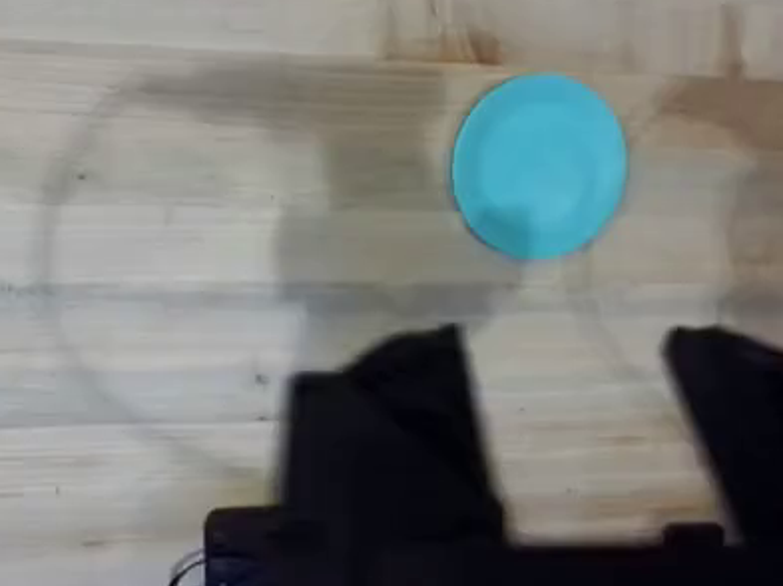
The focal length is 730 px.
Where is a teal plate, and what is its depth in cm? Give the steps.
Position in the image: (540, 150)
Endpoints: (539, 74), (539, 258)
Size in pixels = 258 - 74 = 184 px
Real size ≈ 11.5 cm
Depth = focal length · real size / size in pixels = 730 · 11.5 / 184 = 45.6 cm
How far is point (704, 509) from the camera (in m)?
0.537
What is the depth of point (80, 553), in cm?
46.8
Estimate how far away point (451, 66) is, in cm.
44.5
